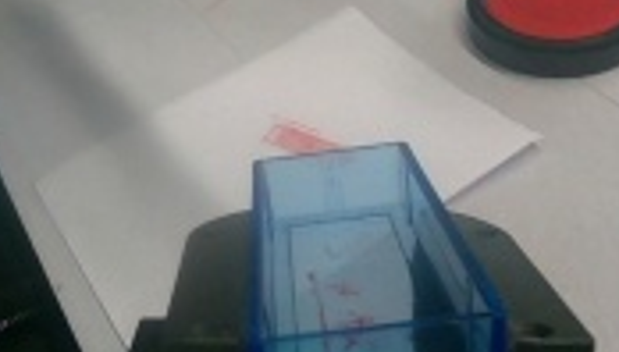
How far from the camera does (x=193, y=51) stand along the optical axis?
13.10 inches

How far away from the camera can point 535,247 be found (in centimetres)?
24.1

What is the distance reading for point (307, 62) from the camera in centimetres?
31.7

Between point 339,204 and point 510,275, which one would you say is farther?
point 339,204

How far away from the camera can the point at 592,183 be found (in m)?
0.26

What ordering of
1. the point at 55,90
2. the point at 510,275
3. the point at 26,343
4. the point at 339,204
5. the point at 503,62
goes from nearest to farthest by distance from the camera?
the point at 510,275
the point at 339,204
the point at 26,343
the point at 503,62
the point at 55,90

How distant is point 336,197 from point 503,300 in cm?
4.8

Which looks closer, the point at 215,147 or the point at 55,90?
the point at 215,147

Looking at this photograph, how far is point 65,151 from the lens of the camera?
300 millimetres

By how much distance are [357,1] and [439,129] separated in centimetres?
8.7

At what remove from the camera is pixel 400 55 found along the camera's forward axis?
311mm

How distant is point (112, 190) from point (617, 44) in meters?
0.19

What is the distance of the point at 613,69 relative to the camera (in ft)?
0.95

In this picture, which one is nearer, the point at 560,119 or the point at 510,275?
the point at 510,275

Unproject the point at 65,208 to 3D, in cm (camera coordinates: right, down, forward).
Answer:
(-8.9, 1.2, 27.9)

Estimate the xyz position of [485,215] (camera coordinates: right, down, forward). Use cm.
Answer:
(5.6, 1.3, 25.2)

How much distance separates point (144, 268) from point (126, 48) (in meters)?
0.12

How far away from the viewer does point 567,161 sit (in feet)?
0.86

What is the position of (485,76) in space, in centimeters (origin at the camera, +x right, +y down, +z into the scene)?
(6.6, -3.7, 29.7)

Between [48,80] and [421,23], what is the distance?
0.16 m

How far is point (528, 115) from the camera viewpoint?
0.919 ft

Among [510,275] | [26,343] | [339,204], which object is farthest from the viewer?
[26,343]
